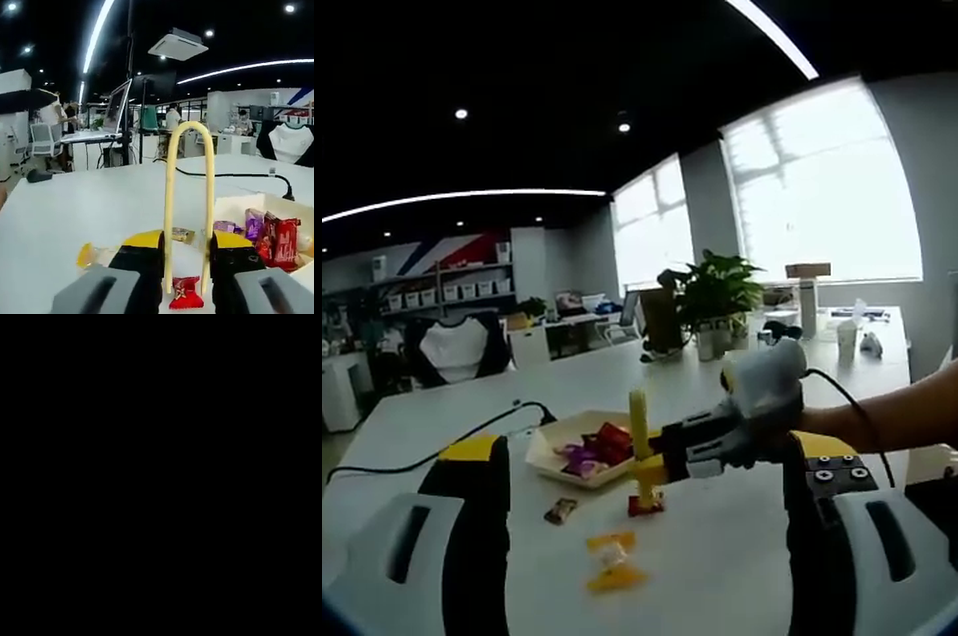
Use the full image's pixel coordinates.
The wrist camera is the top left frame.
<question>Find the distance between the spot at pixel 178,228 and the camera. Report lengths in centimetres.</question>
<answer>23.0 cm or so.</answer>
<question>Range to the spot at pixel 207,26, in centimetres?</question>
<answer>That's 220.3 cm.</answer>
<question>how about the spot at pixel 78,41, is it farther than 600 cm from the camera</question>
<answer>Nope.</answer>
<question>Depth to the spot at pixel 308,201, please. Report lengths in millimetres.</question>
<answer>The depth is 263 mm.</answer>
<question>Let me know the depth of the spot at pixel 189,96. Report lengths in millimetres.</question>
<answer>It's 5728 mm away.</answer>
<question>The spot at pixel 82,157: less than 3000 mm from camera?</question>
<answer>Yep.</answer>
